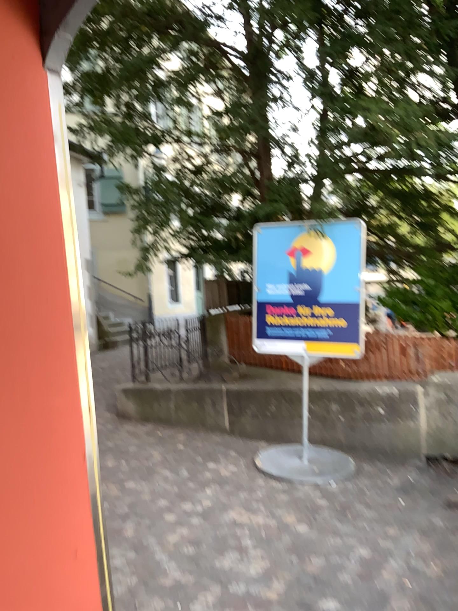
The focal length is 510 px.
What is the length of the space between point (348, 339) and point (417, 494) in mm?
1404

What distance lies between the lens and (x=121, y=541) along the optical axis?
339 centimetres

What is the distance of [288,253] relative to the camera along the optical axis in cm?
481

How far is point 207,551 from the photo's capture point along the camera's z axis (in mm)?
3215

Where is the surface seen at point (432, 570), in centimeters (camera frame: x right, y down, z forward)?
(114, 150, 289)

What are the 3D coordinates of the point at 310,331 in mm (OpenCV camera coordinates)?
(746, 261, 4762)

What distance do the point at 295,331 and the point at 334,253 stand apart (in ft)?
2.66

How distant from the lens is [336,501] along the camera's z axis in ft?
13.2

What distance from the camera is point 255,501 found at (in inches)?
159

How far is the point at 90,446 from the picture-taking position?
3.15 feet

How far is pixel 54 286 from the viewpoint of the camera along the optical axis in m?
0.92

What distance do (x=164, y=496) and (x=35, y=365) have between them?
3.58 meters

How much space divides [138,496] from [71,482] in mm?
3488

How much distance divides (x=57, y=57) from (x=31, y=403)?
63cm

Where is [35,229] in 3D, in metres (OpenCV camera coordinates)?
(-0.34, -0.13, 0.89)

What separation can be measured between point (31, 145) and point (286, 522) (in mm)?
3382

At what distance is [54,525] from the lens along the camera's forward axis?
89 cm

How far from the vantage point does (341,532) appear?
3.45 m
